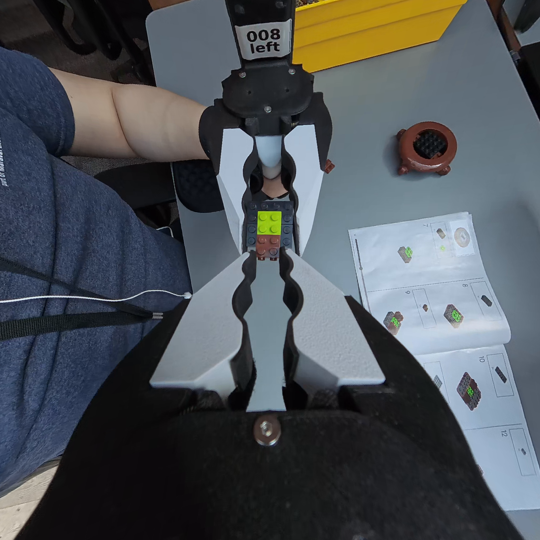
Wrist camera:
The actual distance between pixel (498, 241) and pixel (15, 347) is close to 569 mm.
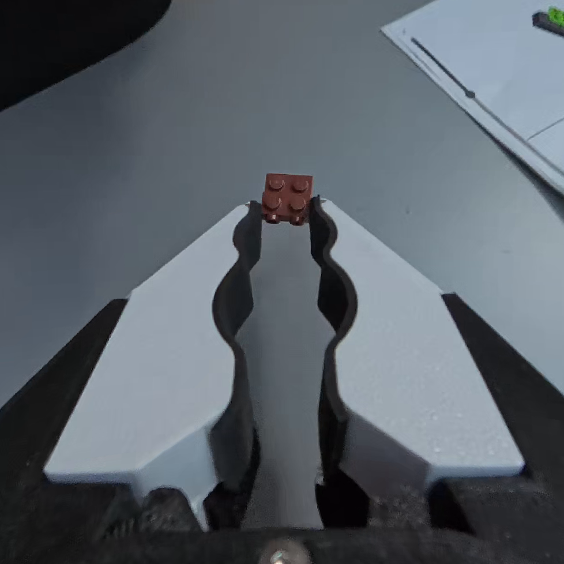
The actual distance between pixel (329, 38) and pixel (473, 529) is close to 239 mm.
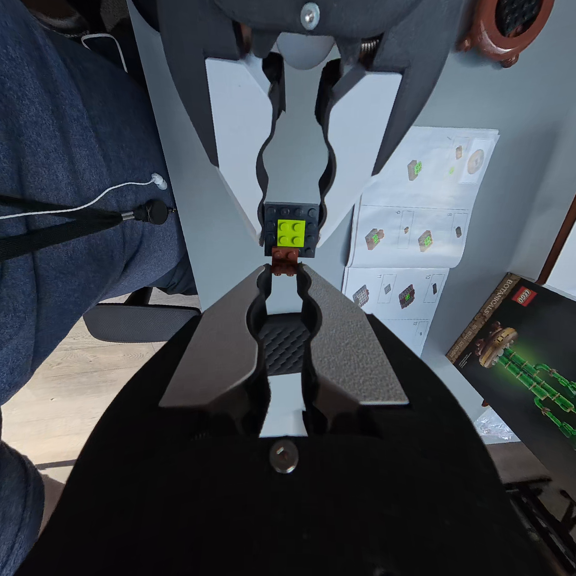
The actual distance between pixel (433, 278) and pixel (272, 403) is close to 397 mm.
